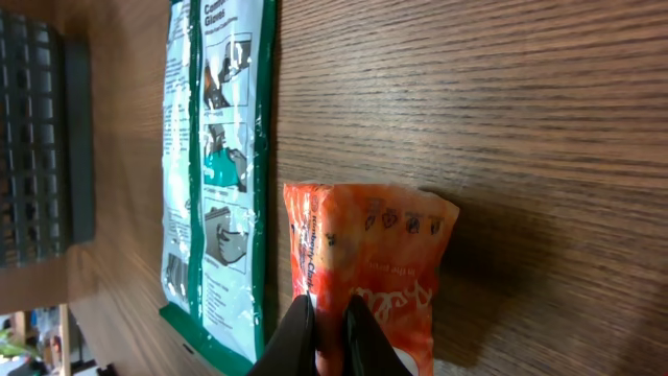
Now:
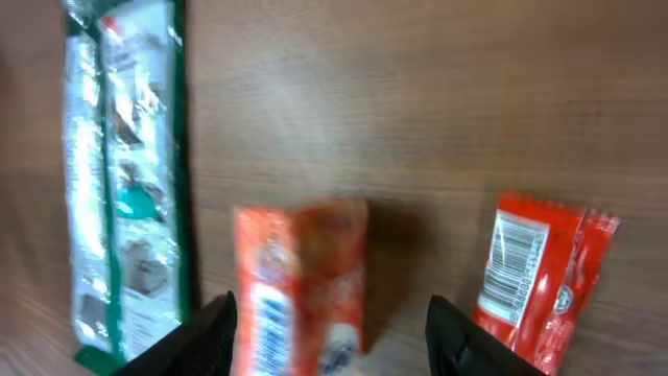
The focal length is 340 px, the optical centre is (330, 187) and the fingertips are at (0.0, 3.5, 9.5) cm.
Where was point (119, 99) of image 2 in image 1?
[213, 61]
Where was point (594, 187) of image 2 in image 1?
out of view
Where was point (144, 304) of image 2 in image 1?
[221, 272]
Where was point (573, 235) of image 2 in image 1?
out of view
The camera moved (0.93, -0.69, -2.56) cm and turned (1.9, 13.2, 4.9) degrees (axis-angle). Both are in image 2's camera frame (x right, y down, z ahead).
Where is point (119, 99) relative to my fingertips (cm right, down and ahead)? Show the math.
In image 1: (213, 61)
Lens distortion: small
Without the rotation = (213, 61) rotated by (-1.9, -13.2, -4.9) degrees = (107, 75)
Parallax in y = 75 − 99 = -24 px
Pixels from centre = 75 − 187 = -112 px
Depth = (focal length × move down − pixels from centre × move ahead) / parallax = (340 × (-0.69) − (-112) × (-2.56)) / (-24) = (-234.6 − 286.72) / (-24) = -521.32 / (-24) = 21.7 cm
Right of the camera ≈ -13.6 cm
Down from the camera ≈ -5.7 cm
From the fingertips = (right, down, depth) − fingertips = (-13.6, -5.7, 21.7) − (0.0, 3.5, 9.5) = (-13.6, -9.2, 12.2) cm
If I closed now, would that point be between the fingertips? no
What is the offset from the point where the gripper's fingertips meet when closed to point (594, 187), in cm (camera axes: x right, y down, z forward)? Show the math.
In image 1: out of view, so can't triangulate
Depth by eye ≈ 10.4 cm
Right of the camera = (x − centre x) × depth / focal length = (594 − 330) × 10.4 / 340 = 8.1 cm
Down from the camera = (y − centre y) × depth / focal length = (187 − 187) × 10.4 / 340 = 0.0 cm
From the fingertips = (right, down, depth) − fingertips = (8.1, 0.0, 10.4) − (0.0, 3.5, 9.5) = (8.1, -3.5, 0.9) cm
If I closed now, would that point be between the fingertips? no
